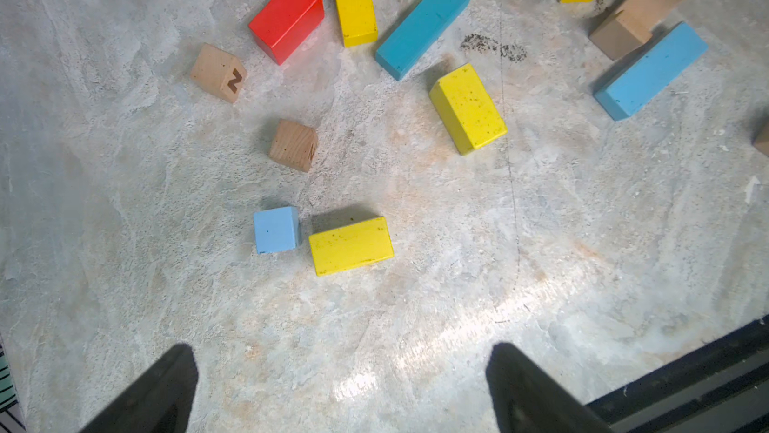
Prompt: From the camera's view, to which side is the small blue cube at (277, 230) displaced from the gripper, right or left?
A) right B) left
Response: B) left

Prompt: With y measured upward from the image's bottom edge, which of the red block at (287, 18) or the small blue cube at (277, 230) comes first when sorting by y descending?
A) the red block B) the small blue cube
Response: A) the red block

